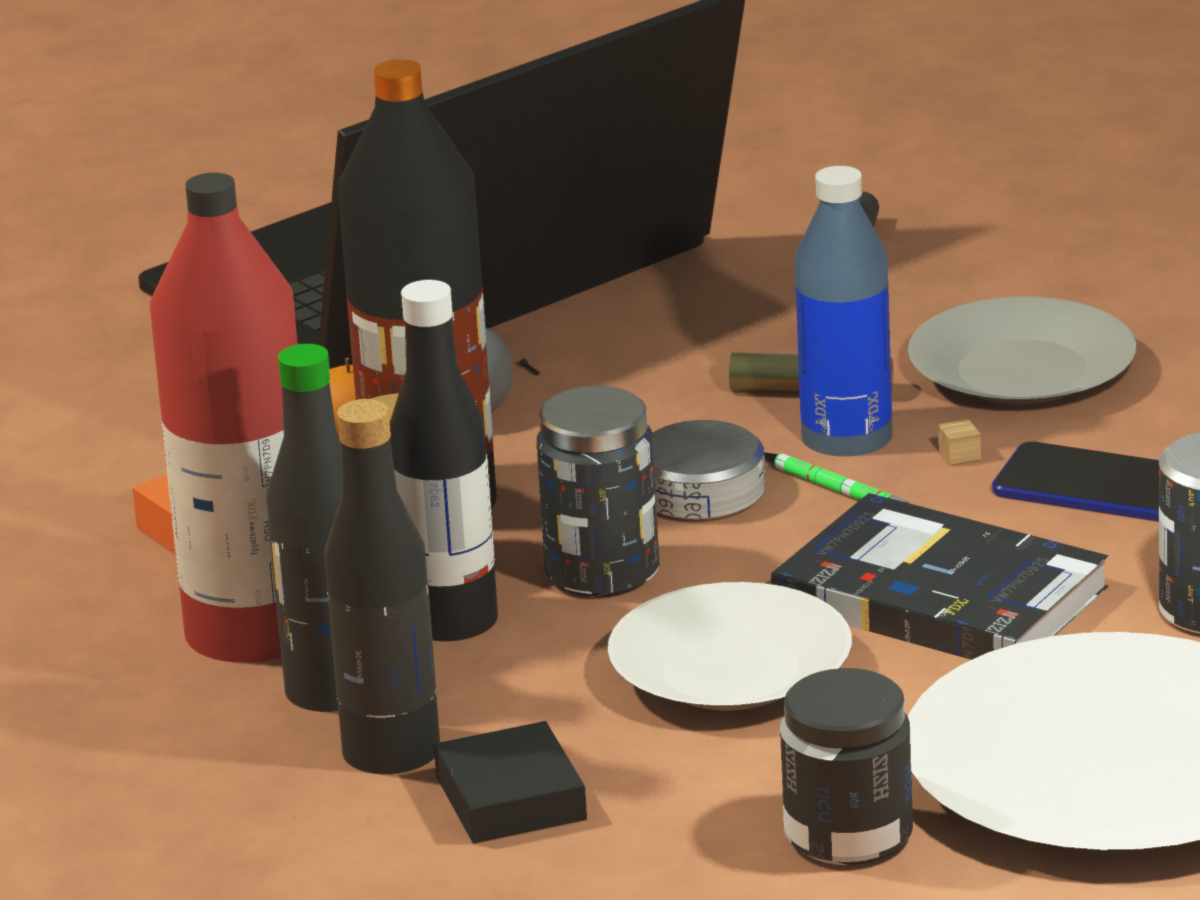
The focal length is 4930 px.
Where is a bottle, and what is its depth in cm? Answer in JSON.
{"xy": [843, 323], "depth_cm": 324.4}
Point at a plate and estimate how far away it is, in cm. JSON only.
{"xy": [728, 643], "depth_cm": 307.1}
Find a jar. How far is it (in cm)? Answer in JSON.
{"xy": [846, 766], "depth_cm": 280.9}
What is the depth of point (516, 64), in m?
3.902
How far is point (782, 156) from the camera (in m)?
3.721
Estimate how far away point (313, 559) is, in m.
2.981
